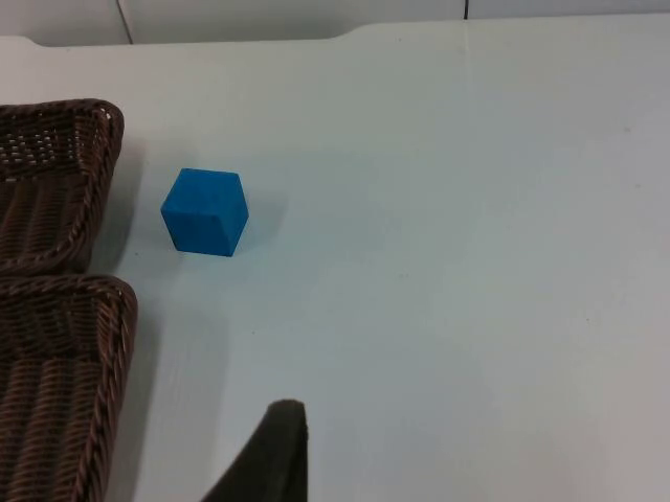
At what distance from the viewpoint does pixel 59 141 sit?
56.5 centimetres

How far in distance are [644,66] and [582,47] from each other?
6.6 centimetres

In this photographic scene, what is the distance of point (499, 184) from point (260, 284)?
0.226m

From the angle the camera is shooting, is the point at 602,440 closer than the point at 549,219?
Yes

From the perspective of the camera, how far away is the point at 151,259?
524mm

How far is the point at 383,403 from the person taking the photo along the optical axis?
42.6cm

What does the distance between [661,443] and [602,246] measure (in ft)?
0.540

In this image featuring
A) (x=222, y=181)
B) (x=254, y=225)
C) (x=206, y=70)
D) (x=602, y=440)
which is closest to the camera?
(x=602, y=440)

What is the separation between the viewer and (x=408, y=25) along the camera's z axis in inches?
28.72

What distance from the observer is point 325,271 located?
0.504 meters

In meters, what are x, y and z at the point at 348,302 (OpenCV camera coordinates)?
(0.011, 0.026, 0.483)

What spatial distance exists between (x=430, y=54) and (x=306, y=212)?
26.3cm

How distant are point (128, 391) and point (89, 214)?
131 millimetres

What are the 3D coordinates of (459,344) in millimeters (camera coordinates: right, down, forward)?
(89, 54, 452)

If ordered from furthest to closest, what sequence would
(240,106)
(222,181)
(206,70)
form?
(206,70)
(240,106)
(222,181)

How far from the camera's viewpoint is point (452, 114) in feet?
2.039

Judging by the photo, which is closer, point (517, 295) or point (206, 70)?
point (517, 295)

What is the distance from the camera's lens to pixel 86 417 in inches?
16.61

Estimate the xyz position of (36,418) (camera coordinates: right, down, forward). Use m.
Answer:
(-0.196, 0.099, 0.424)

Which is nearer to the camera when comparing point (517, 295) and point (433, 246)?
point (517, 295)

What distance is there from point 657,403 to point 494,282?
5.33 inches

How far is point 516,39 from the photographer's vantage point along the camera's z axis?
69.6 centimetres

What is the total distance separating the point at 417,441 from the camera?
407 mm
